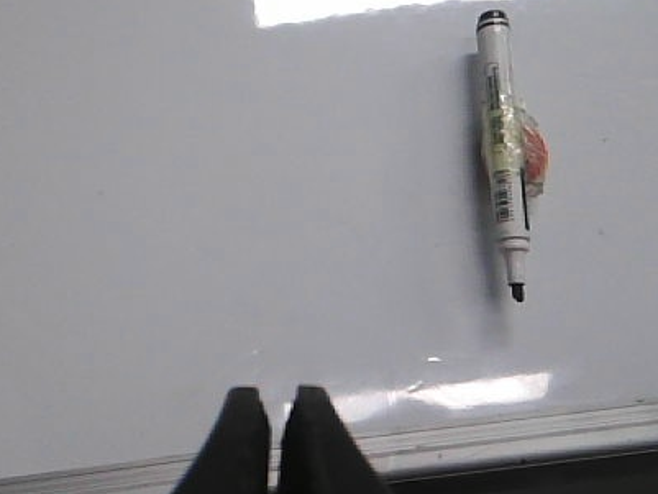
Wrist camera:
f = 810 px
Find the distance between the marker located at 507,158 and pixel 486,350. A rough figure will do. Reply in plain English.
8 cm or so.

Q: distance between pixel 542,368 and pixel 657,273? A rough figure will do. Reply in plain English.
approx 7 cm

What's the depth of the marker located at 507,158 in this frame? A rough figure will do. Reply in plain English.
Roughly 36 cm from the viewpoint.

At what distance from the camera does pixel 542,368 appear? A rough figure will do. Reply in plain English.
The camera is 36 cm from pixel 542,368.

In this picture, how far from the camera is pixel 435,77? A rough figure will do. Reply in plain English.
The camera is 39 cm from pixel 435,77.

